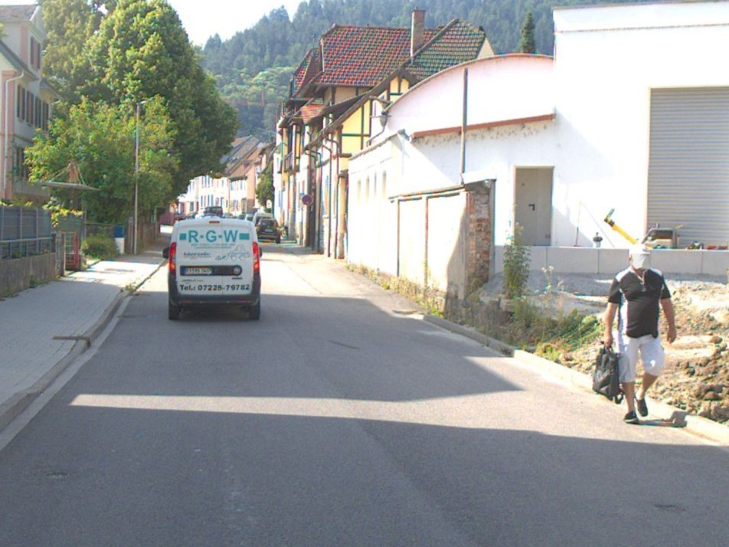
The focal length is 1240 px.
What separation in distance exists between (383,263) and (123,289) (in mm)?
8565

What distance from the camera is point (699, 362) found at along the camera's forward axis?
1585 cm

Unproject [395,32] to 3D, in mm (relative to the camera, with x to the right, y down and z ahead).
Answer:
(1563, -11731, 63465)

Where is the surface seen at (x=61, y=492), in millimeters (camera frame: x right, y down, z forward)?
(-1993, 1372, 8021)

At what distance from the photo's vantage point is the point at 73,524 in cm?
711

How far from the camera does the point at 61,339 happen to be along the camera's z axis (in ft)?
59.9

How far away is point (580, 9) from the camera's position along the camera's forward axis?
1275 inches

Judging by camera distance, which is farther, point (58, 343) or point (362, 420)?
point (58, 343)

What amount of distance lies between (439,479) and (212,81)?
65645 millimetres

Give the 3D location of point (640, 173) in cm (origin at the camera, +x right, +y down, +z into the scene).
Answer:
(698, -243, 3206)

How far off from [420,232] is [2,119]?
139 ft

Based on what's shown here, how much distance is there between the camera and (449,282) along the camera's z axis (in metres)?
25.8

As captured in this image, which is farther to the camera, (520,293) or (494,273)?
(494,273)

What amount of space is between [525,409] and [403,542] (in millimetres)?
6145

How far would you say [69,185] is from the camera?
53.9 m

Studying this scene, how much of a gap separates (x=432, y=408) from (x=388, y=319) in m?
12.4

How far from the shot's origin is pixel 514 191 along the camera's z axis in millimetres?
32135

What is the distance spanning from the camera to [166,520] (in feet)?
23.6

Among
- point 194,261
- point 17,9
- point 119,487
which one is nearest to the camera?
point 119,487

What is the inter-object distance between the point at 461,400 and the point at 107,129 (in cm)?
4452

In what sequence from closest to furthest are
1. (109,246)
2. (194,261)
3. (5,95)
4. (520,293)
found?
(520,293) → (194,261) → (109,246) → (5,95)

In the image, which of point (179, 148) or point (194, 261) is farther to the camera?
point (179, 148)

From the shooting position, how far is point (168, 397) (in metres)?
12.9
